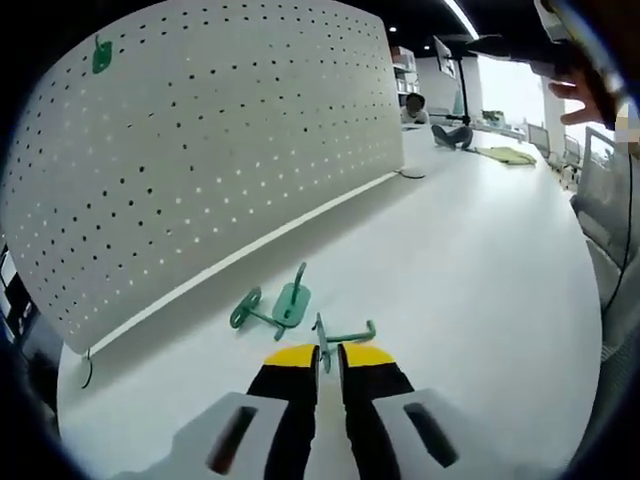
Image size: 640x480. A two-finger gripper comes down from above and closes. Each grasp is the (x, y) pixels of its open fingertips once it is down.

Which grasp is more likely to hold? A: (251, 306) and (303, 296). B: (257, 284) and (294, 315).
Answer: B

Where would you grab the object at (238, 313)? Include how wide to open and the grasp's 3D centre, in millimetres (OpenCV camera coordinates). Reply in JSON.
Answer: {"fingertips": [[227, 314], [323, 293]], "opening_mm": 90, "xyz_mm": [-45, 52, 173]}

